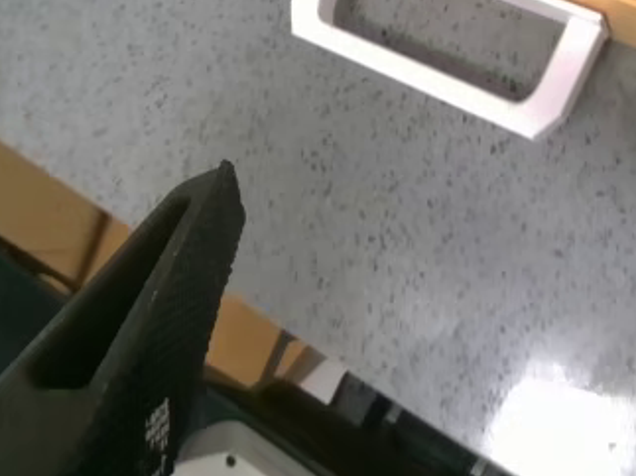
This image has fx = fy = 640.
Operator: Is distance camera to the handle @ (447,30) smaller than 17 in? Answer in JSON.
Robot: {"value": true}
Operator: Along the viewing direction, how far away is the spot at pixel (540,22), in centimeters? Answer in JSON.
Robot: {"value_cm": 29.2}
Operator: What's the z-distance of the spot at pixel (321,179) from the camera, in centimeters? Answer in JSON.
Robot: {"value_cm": 35.1}
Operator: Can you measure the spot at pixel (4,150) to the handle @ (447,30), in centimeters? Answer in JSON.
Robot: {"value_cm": 108.4}
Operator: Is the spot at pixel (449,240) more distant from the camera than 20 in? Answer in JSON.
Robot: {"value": false}
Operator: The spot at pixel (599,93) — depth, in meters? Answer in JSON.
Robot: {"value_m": 0.279}
